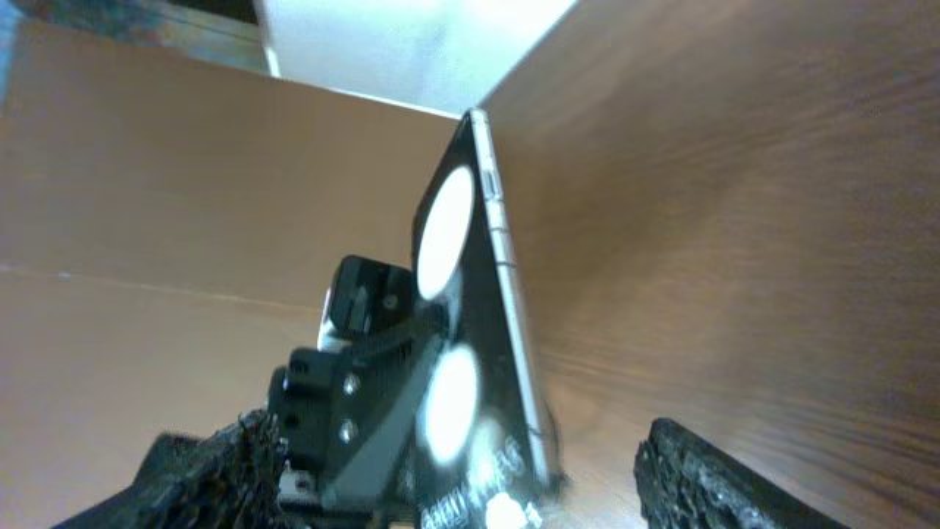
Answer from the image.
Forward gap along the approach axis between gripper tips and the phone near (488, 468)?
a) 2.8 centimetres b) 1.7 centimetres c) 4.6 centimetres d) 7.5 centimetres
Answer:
b) 1.7 centimetres
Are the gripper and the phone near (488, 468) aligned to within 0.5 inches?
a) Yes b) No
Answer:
b) No
